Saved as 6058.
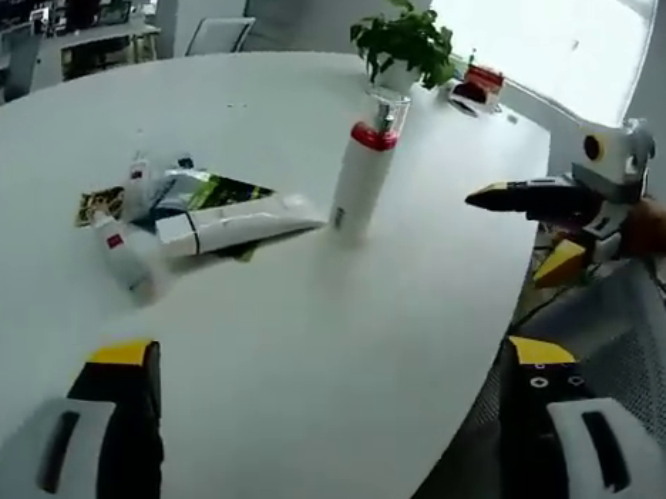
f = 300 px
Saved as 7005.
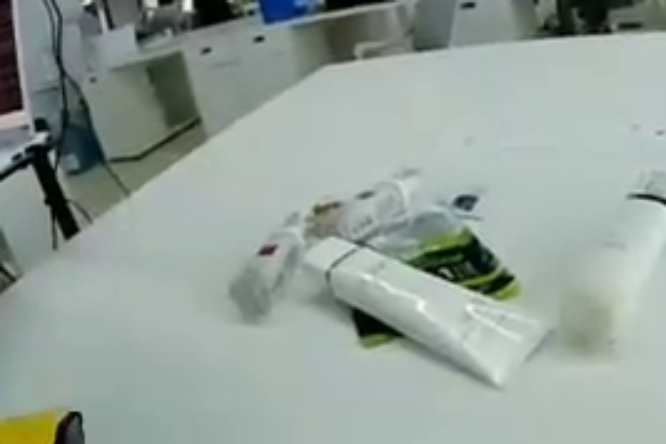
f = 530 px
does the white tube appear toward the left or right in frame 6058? left
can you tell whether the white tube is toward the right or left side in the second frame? right
